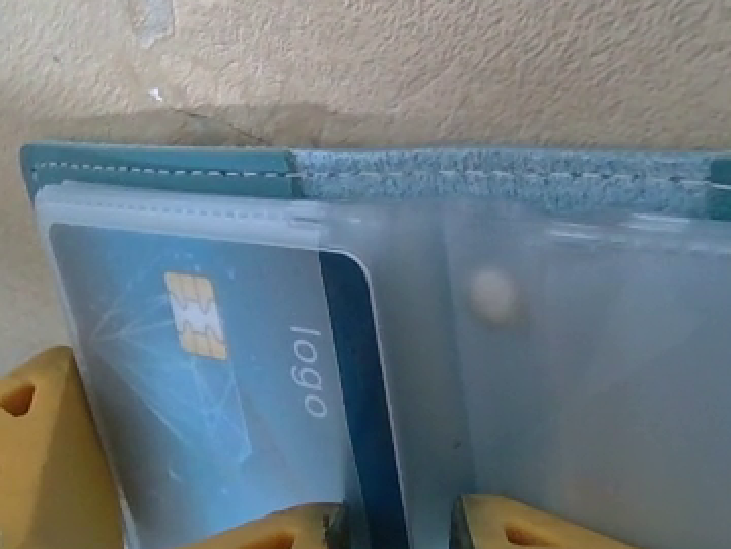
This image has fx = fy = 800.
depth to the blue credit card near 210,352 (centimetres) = 10
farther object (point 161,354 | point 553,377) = point 161,354
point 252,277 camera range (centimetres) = 9
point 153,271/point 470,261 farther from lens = point 153,271
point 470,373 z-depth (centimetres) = 8
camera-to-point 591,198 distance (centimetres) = 7
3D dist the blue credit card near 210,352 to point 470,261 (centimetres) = 4
